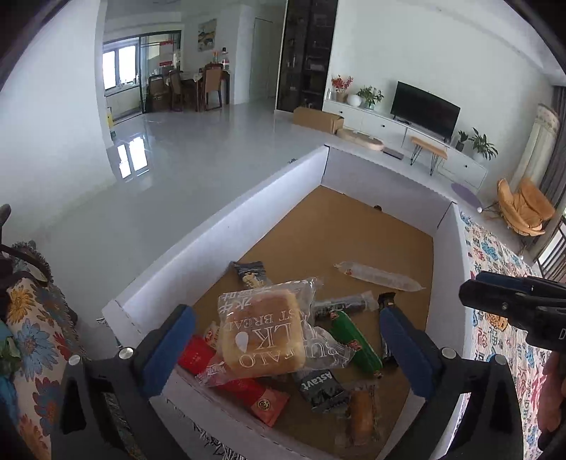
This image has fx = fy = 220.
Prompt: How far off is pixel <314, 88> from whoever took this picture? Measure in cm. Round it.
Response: 246 centimetres

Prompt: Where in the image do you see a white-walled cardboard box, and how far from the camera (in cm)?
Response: <212, 248>, 24 centimetres

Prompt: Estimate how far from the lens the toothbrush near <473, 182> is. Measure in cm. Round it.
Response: No toothbrush in view, so I can't say.

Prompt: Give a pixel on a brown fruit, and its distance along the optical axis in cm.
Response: I can't answer that: there isn't a brown fruit in the photo.

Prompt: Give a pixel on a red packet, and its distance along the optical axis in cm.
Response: <244, 386>, 17 centimetres

